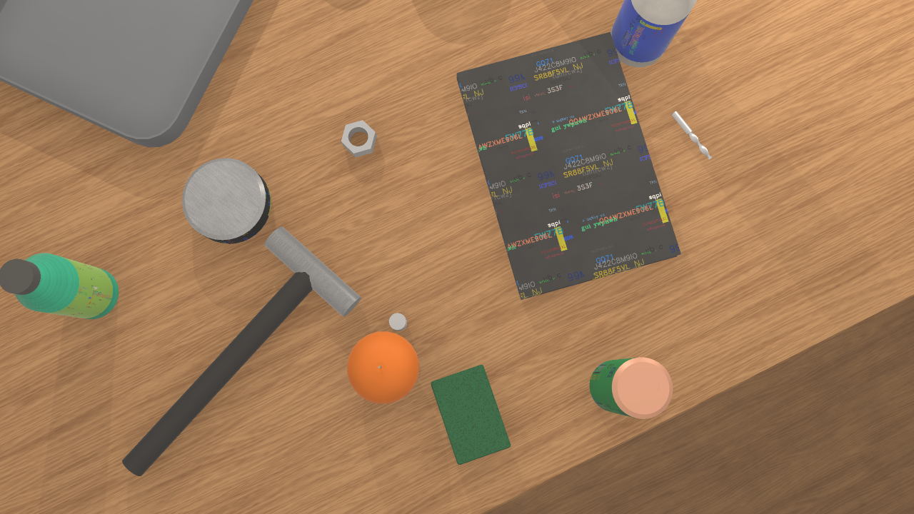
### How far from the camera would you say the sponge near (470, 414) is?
Approx. 0.830 m.

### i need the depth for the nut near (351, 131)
Approx. 0.886 m.

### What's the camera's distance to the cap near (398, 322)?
Approx. 0.847 m.

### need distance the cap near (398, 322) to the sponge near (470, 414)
Approx. 0.117 m.

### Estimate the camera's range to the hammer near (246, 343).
Approx. 0.841 m.

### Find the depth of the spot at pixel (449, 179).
Approx. 0.890 m.

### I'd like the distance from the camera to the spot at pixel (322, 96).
Approx. 0.903 m.

